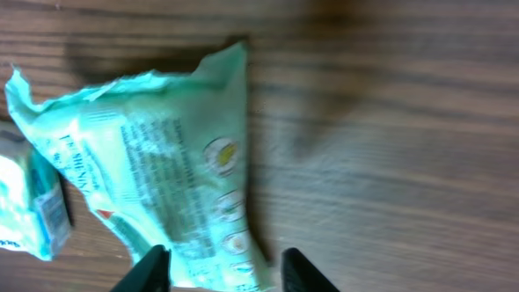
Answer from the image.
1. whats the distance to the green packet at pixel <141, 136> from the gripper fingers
Approximately 5.0 cm.
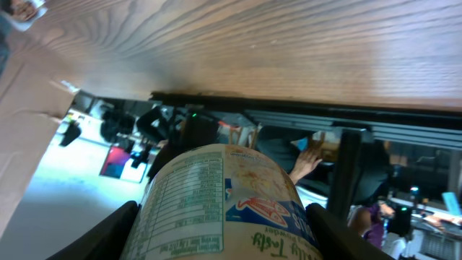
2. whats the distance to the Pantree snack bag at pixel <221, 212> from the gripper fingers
Approximately 2.5 cm.
